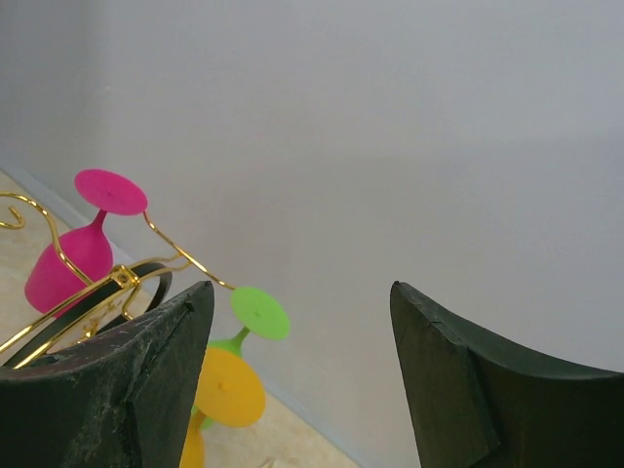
Query: I'd like the distance from the camera to point (5, 127).
Result: It's 0.708 m away.
Query: Need to know the nearer one: point (166, 446) or point (78, 450).
Result: Point (78, 450) is closer.
Query: How far does point (217, 144) lie from the point of view of this shot?
Result: It's about 0.600 m away.
Query: For this image, determine the depth of point (537, 428).
Result: It's about 0.058 m away.
Query: Compute the norm of the vector from point (217, 144) to point (78, 450).
Result: I'd say 0.576 m.
Query: What distance separates point (269, 61) from the camera?
Result: 0.539 m from the camera.
Query: What depth would a depth sensor at the camera report for point (336, 112)?
Result: It's roughly 0.533 m from the lens.
